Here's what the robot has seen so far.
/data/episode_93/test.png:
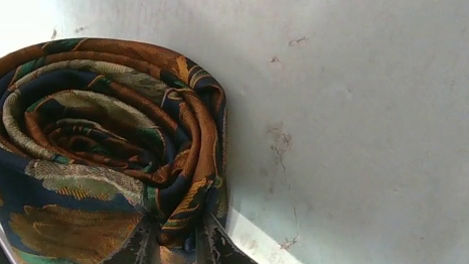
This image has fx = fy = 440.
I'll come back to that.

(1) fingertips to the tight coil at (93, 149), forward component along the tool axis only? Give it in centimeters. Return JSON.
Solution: {"result_cm": 1.9}
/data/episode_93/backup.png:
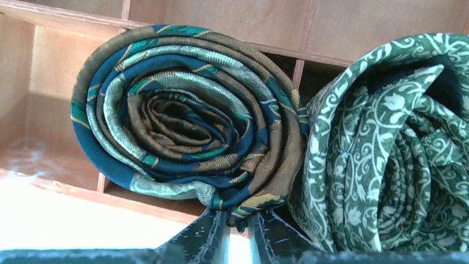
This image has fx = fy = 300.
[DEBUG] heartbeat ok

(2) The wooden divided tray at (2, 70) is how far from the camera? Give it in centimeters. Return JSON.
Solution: {"result_cm": 17.3}
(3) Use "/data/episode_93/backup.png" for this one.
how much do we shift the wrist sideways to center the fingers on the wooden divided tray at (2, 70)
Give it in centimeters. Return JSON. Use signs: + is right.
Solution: {"right_cm": -13.6}
